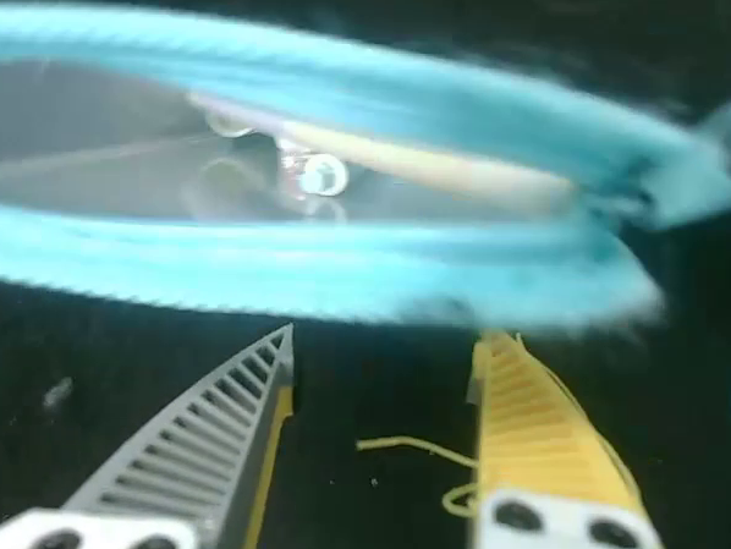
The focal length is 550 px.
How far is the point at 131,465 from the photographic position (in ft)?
0.25

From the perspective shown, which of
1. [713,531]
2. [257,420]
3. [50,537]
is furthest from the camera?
[713,531]

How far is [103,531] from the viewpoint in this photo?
2.46 inches

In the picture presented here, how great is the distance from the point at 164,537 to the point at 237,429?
23mm

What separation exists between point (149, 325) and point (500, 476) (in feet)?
0.80

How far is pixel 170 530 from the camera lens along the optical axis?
0.210 feet

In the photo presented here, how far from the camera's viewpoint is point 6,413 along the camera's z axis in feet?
0.88

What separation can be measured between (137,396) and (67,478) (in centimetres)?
4.5

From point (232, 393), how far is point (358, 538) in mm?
197

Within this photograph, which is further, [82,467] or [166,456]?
[82,467]

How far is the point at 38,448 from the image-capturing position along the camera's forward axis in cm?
26.2

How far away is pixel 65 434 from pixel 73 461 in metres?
0.01

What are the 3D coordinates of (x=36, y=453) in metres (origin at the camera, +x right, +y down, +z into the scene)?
(-0.154, 0.083, 0.262)

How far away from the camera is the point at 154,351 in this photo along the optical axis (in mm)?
279

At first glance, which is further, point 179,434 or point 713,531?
point 713,531

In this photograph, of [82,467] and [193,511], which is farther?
[82,467]

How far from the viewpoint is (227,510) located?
73 mm

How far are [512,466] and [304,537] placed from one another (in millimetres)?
206

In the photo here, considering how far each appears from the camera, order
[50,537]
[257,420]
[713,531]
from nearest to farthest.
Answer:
[50,537] < [257,420] < [713,531]

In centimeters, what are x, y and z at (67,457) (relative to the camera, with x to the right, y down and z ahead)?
(-13.9, 8.5, 26.2)

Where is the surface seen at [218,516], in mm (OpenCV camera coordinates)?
(-19, 31, 72)

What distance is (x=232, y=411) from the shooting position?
8.9 centimetres

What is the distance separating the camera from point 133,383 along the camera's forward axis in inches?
10.91
